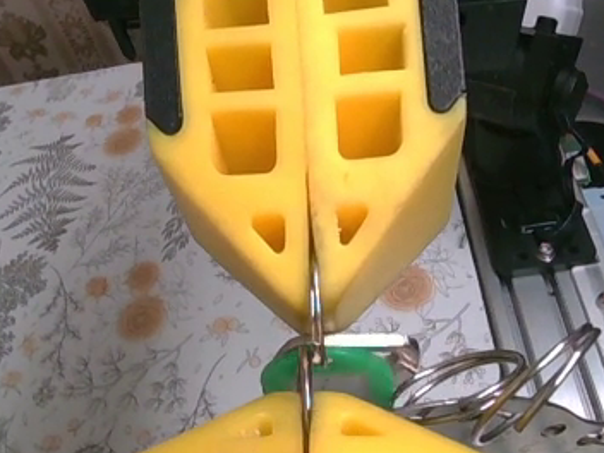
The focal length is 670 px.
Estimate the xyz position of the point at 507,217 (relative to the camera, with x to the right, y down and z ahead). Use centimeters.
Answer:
(15.3, -0.8, 50.2)

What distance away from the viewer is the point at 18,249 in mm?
592

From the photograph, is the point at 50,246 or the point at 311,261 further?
the point at 50,246

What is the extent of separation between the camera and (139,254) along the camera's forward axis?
0.563m

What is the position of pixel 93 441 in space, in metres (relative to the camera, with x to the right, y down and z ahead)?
(-0.142, 0.146, 0.462)

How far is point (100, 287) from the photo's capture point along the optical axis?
1.795 ft

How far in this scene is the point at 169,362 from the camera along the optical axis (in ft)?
1.610

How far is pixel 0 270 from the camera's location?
1.905 ft

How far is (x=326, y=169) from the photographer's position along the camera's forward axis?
0.333ft

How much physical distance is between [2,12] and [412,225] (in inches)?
31.53

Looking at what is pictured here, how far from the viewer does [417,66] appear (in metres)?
0.104

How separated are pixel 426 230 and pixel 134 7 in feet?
0.278

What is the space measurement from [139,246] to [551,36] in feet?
1.180

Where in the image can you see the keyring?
[313,326]

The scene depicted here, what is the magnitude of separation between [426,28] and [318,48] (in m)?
0.018

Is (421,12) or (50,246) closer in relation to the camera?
(421,12)

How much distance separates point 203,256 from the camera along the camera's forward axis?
1.799 ft

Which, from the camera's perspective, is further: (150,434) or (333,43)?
(150,434)
